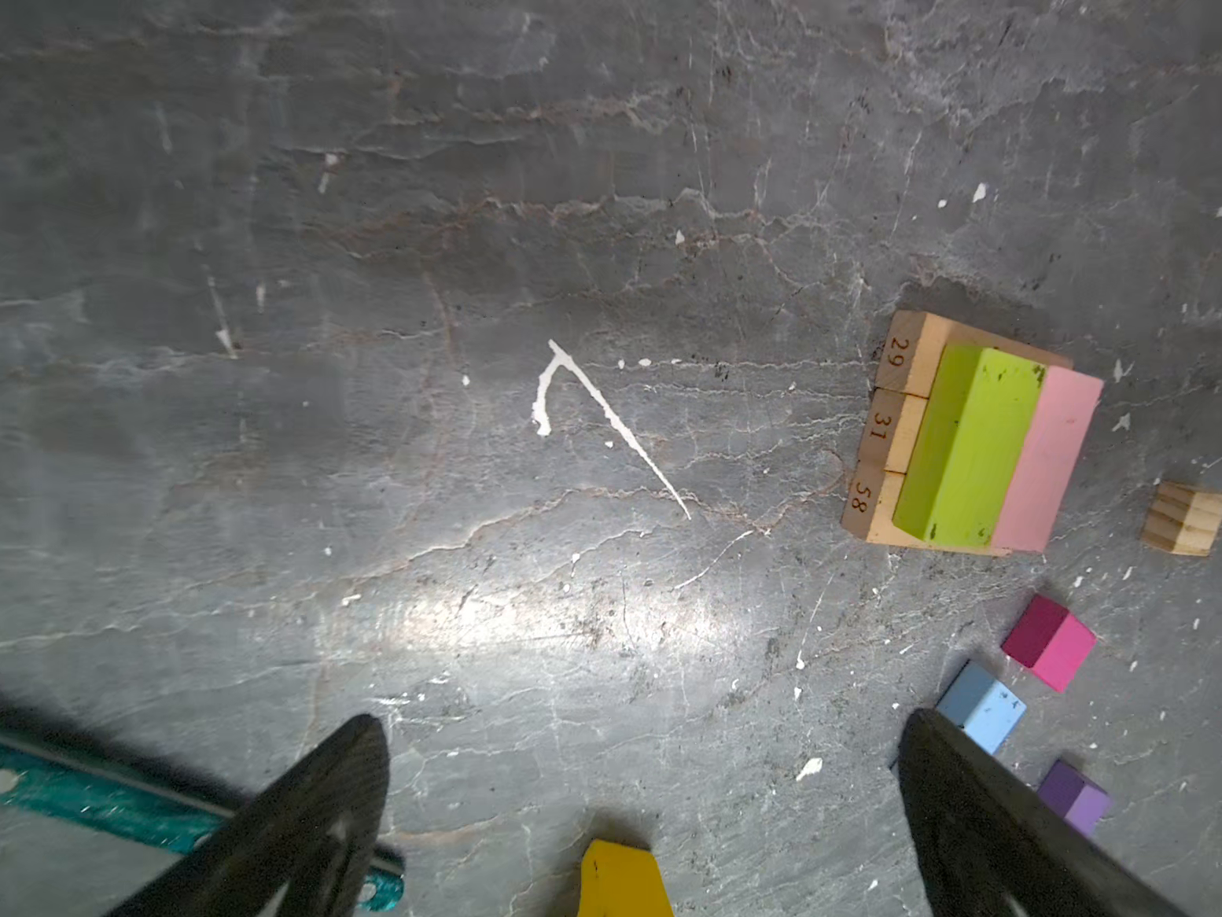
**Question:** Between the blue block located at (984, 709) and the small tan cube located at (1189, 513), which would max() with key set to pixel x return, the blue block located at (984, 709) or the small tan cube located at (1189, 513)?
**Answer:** the small tan cube

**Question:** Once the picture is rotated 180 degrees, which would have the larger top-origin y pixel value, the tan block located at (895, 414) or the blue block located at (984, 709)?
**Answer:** the tan block

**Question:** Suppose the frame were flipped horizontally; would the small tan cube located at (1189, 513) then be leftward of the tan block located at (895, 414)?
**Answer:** yes

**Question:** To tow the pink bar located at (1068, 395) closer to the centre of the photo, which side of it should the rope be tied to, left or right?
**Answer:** left

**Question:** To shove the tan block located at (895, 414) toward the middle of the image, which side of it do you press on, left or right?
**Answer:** right

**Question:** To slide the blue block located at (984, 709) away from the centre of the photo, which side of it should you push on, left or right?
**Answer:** left

